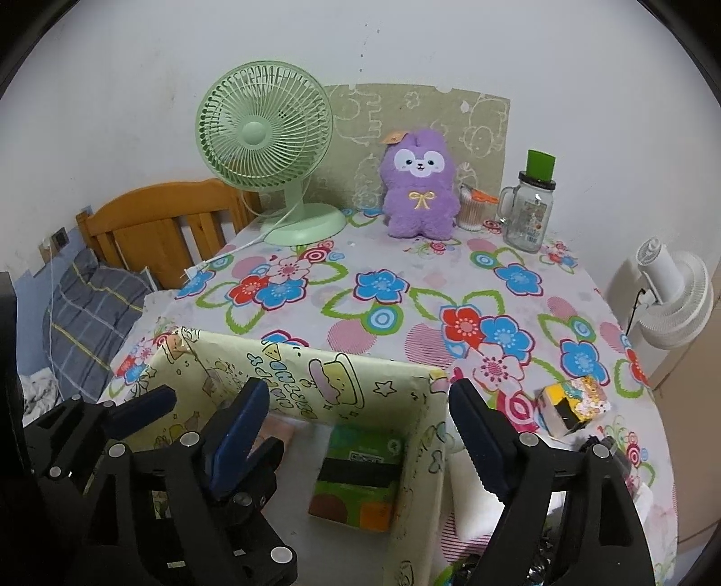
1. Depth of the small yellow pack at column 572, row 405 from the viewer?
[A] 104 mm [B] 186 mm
B
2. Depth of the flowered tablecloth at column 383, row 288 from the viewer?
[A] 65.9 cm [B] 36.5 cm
B
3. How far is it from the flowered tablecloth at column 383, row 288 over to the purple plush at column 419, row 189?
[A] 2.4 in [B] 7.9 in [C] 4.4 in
B
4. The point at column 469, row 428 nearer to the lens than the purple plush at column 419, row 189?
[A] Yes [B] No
A
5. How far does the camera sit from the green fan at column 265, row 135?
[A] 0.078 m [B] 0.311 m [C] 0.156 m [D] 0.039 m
B
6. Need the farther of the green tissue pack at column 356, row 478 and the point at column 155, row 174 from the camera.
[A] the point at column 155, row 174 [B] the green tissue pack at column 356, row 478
A
